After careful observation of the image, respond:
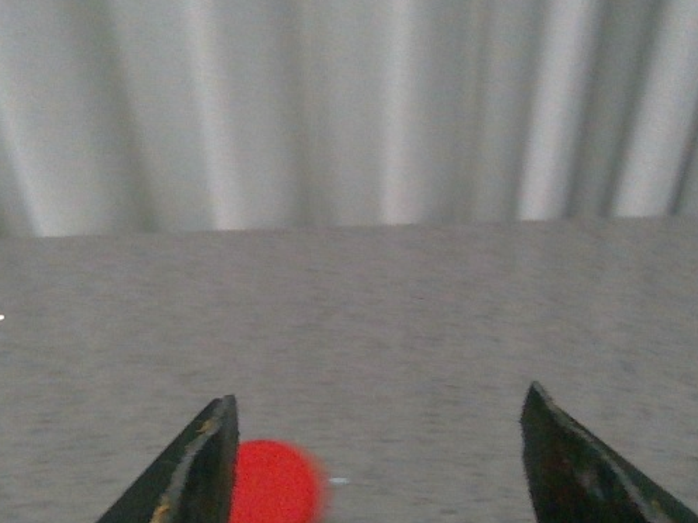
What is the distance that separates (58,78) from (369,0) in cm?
24.4

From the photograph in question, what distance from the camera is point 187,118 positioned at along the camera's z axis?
1.441 feet

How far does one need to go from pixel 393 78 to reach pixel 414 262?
0.471ft

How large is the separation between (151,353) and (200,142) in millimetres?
179

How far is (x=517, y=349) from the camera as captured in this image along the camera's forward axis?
34.9cm

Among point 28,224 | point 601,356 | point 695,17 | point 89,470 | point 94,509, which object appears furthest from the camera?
point 28,224

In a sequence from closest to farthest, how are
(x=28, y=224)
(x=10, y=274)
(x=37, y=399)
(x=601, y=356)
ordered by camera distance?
(x=37, y=399) < (x=601, y=356) < (x=10, y=274) < (x=28, y=224)

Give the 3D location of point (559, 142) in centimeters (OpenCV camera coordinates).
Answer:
(16.6, -9.4, 45.8)

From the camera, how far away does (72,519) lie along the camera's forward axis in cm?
23.6

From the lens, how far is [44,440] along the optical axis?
0.281 metres

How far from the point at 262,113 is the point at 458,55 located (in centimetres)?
15.6

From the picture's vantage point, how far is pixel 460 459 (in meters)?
0.268

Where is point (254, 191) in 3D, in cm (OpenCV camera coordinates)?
(-7.9, -5.7, 46.6)

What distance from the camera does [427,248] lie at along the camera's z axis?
48.6cm

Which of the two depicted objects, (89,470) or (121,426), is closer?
(89,470)

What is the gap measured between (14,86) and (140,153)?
0.102 metres

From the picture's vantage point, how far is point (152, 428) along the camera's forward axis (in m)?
0.289

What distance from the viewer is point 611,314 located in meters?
0.384

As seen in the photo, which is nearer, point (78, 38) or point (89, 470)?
point (89, 470)

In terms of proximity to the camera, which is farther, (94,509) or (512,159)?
(512,159)

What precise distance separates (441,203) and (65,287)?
31.6cm

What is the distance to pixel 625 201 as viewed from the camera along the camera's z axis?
488 mm

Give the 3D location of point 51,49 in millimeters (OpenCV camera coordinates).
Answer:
(-225, -160, 419)
